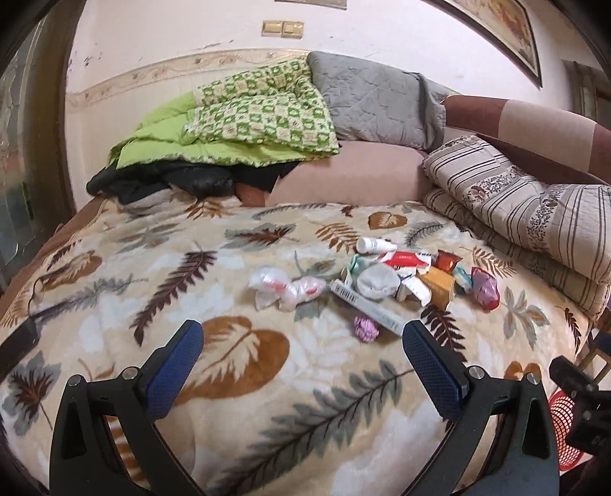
The distance separating the surface at <362, 367> and the surface at <409, 326> is roughly 0.145 m.
The distance separating the surface at <220, 74> and the surface at <311, 313> is roughly 0.914 m.
The distance separating the surface at <296, 105> and the surface at <272, 314> is roughly 0.646 m.
